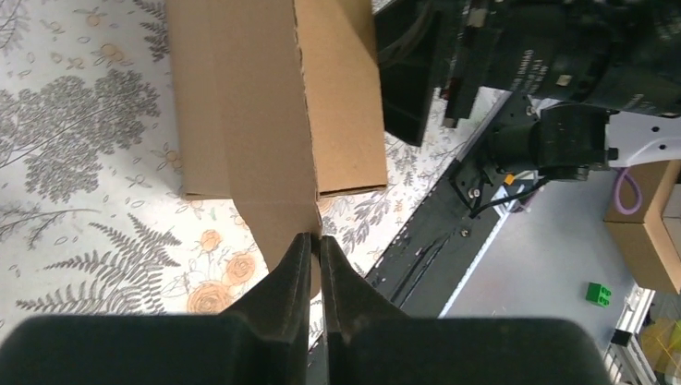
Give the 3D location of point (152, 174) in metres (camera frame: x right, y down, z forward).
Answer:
(-0.158, -0.015, 0.324)

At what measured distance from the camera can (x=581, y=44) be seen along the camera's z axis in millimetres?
203

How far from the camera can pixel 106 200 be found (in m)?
0.307

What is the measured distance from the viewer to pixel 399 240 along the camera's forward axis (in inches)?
18.48

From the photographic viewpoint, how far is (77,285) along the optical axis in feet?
0.970

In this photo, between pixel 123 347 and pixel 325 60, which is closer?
pixel 123 347

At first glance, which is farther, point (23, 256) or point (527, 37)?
point (23, 256)

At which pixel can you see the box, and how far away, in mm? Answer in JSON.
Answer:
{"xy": [253, 92], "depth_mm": 153}

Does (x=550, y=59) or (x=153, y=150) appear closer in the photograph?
(x=550, y=59)

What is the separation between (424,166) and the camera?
19.39 inches

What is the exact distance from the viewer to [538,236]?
61.9 centimetres

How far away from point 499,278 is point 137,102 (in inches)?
19.78

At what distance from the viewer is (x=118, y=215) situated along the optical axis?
31.1cm

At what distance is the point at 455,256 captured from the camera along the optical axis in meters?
0.516

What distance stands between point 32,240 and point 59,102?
0.346 ft

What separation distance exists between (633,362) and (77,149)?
0.945 meters

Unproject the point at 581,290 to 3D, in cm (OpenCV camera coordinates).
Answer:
(40.8, 16.6, 68.8)

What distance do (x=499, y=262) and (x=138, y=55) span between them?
0.509 metres
